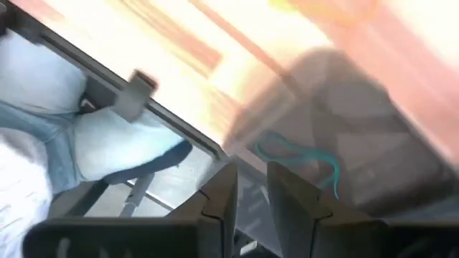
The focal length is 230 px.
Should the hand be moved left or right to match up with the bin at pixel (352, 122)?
Right, judging by the image.

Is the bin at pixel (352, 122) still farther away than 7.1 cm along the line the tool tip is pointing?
yes

